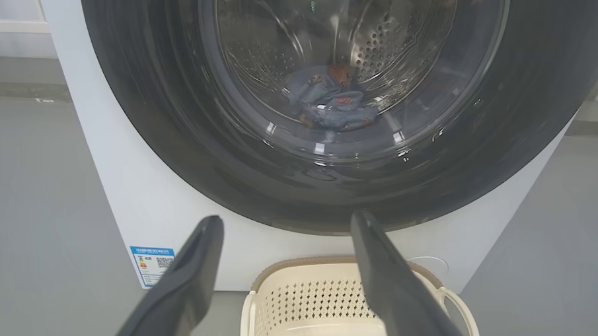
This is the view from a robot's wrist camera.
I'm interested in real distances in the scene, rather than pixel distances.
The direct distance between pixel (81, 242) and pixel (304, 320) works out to 0.486 m.
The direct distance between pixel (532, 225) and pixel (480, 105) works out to 0.648 m.
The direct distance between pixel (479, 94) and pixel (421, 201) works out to 0.135 m.
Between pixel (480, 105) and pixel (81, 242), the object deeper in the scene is pixel (81, 242).
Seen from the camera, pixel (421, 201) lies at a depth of 0.384 m.
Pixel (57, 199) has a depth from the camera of 0.737 m.
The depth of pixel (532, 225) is 0.800 m.
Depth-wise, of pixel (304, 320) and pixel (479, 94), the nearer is pixel (479, 94).
